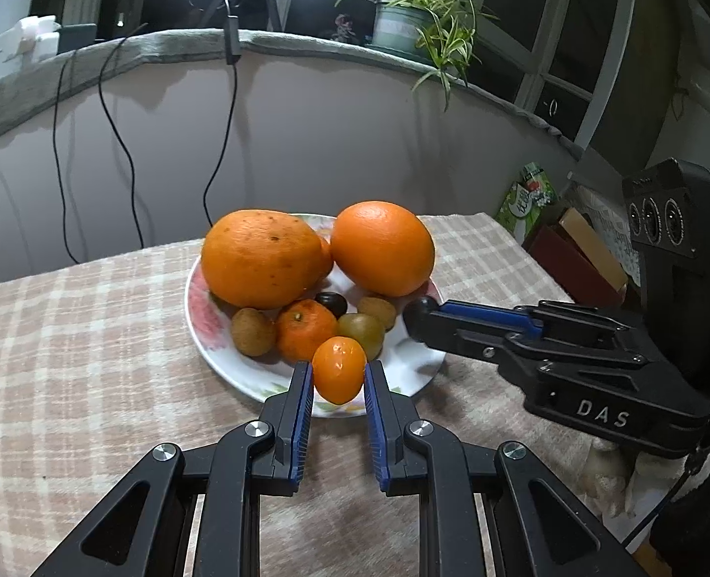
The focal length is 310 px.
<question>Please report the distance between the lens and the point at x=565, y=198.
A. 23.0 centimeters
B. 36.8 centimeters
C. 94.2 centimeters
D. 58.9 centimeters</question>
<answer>C. 94.2 centimeters</answer>
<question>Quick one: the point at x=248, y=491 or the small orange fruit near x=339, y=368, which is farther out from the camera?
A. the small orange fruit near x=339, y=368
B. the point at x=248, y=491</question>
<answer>A. the small orange fruit near x=339, y=368</answer>
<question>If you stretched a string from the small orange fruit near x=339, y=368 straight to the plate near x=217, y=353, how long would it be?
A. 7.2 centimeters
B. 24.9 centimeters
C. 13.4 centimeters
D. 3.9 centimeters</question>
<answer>A. 7.2 centimeters</answer>
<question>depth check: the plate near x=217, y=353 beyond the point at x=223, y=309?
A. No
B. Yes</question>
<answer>A. No</answer>
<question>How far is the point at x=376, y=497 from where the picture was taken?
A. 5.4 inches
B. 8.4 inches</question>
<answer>A. 5.4 inches</answer>
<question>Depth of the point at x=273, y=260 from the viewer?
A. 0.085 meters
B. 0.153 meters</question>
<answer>B. 0.153 meters</answer>
